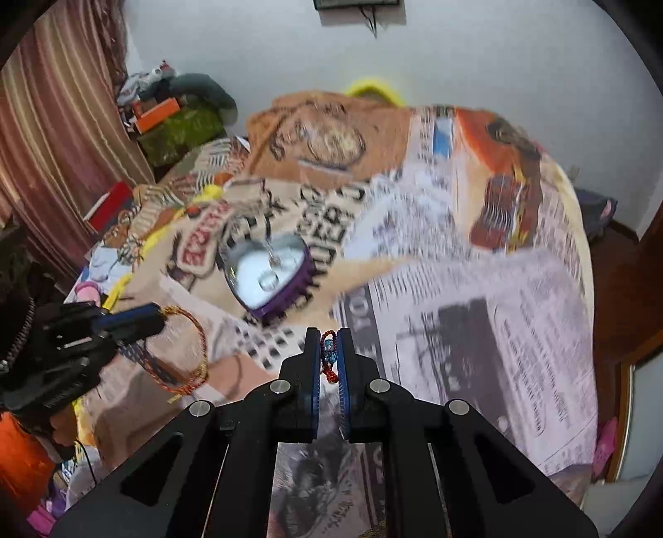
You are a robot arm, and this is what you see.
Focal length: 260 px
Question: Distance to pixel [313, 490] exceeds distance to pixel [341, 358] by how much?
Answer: 2.4 centimeters.

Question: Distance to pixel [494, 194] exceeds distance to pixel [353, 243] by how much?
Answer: 5.2 centimeters.

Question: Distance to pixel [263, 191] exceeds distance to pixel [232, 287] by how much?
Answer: 24.4 centimeters.

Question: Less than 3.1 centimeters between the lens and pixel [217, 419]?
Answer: No.

